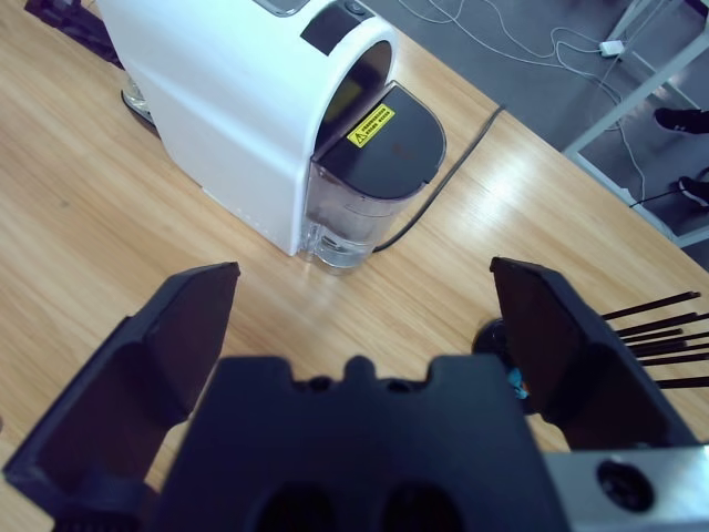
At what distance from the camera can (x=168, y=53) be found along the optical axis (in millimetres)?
214

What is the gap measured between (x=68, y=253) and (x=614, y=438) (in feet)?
1.374

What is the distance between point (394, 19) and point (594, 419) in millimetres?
2122

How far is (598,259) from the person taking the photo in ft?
1.561

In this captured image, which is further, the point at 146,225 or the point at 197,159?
the point at 146,225

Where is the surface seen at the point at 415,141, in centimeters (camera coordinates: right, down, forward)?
(3.8, -10.2, 23.9)

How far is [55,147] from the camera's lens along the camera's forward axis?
0.339 meters

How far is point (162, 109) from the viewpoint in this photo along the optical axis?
0.279 metres

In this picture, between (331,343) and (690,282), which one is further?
(690,282)

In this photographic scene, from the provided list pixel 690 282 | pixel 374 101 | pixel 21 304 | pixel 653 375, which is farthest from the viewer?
pixel 690 282

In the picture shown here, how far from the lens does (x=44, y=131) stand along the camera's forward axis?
34.1 centimetres

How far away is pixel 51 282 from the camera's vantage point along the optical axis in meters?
0.300

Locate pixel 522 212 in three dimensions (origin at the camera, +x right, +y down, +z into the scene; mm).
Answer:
(228, -99, 470)

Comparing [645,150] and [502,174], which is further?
[645,150]

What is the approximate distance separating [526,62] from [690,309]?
6.267ft

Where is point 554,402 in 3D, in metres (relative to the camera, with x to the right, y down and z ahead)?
(0.047, 0.030, 0.081)

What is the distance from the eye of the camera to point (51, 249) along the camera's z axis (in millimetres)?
308

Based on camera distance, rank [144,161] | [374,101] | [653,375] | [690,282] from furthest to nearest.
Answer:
[690,282], [653,375], [144,161], [374,101]

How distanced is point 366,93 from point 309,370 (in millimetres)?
252

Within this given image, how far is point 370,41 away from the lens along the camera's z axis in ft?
0.608

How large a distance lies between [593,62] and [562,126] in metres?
0.742

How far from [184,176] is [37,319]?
0.193m

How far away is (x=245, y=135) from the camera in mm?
233
